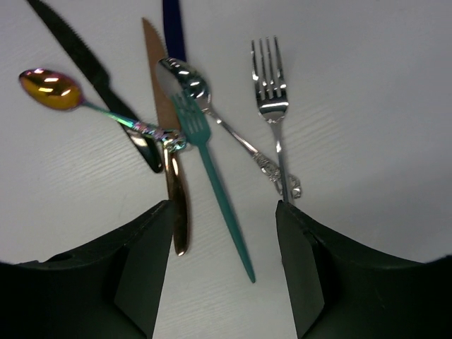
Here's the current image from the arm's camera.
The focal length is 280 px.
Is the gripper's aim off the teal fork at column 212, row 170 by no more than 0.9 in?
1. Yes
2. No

2

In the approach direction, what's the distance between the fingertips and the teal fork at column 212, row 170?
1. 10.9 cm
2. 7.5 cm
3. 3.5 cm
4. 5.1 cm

2

